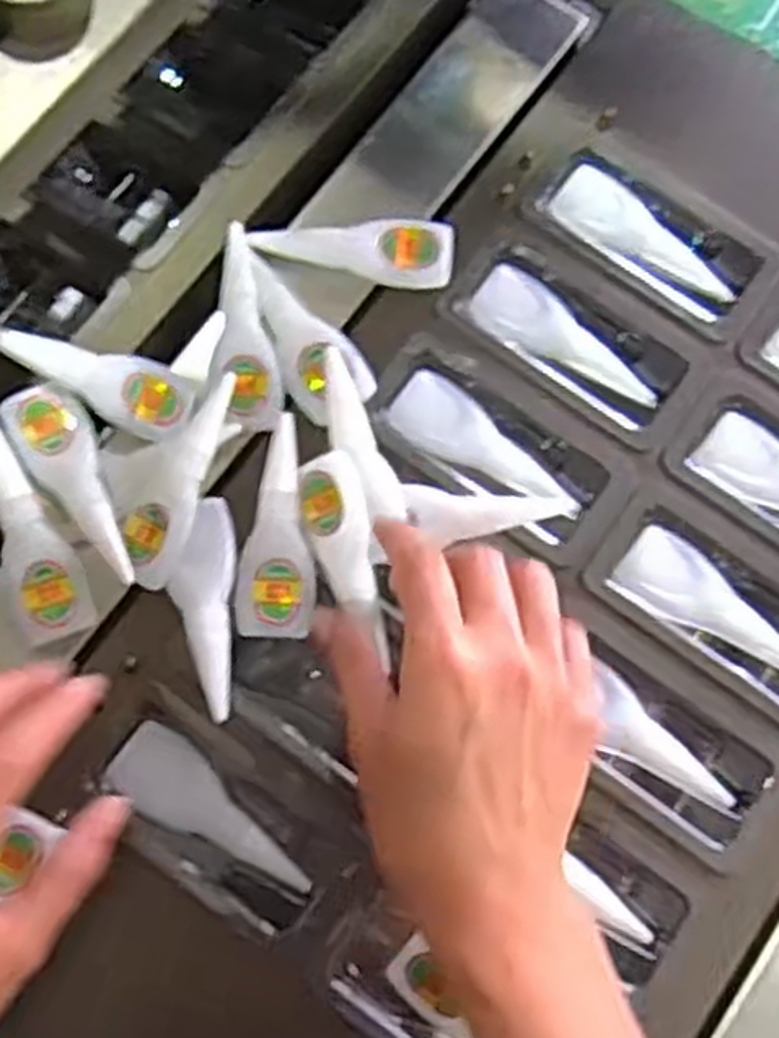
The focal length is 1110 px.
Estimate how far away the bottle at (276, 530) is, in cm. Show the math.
Edge pixels: (282, 412), (275, 638)
True span ≈ 8.8 cm
Span in the image = √((282 − 275)² + (638 − 412)²) = 226 px
Distance = focal length × true span ÷ span in the image = 1110 × 8.8 ÷ 226 = 43.2 cm
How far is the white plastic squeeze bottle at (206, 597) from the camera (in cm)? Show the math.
Edge pixels: (224, 498), (213, 721)
True span ≈ 8.5 cm
Span in the image = √((224 − 213)² + (721 − 498)²) = 223 px
Distance = focal length × true span ÷ span in the image = 1110 × 8.5 ÷ 223 = 42.3 cm
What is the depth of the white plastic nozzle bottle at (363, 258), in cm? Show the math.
Edge pixels: (247, 239), (454, 256)
True span ≈ 8.8 cm
Span in the image = √((454 − 247)² + (256 − 239)²) = 208 px
Distance = focal length × true span ÷ span in the image = 1110 × 8.8 ÷ 208 = 47.0 cm
